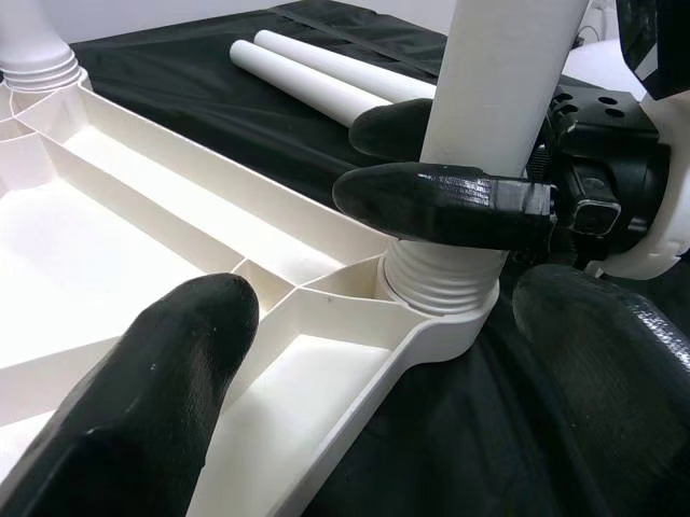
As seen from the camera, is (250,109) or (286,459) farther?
(250,109)

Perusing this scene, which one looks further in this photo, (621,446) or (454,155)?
(454,155)

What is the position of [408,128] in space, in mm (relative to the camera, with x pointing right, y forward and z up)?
(26, 197, 57)

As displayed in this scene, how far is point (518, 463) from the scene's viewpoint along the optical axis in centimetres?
17.3

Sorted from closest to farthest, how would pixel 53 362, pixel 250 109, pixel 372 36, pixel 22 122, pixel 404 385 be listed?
pixel 53 362
pixel 404 385
pixel 22 122
pixel 250 109
pixel 372 36

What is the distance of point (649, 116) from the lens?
14.5 cm

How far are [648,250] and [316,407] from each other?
0.13 meters

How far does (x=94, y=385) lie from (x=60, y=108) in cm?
30.1

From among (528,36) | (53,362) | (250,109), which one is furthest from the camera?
(250,109)

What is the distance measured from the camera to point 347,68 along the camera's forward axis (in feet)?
1.23

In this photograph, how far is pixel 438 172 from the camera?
130mm

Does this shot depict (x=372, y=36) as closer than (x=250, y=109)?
No

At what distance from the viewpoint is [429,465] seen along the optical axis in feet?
0.56

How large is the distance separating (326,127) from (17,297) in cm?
23.4

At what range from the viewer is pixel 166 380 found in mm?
61

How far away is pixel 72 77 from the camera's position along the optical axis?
299 mm

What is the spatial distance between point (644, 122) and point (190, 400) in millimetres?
154

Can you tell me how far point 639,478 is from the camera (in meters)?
0.06

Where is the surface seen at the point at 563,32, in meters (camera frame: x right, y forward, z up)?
(0.060, 0.122, 0.062)

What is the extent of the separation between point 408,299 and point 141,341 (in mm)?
131

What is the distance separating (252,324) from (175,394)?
0.04 metres

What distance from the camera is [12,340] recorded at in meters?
0.19

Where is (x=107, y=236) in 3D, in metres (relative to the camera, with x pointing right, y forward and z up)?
(-0.133, 0.240, 0.011)
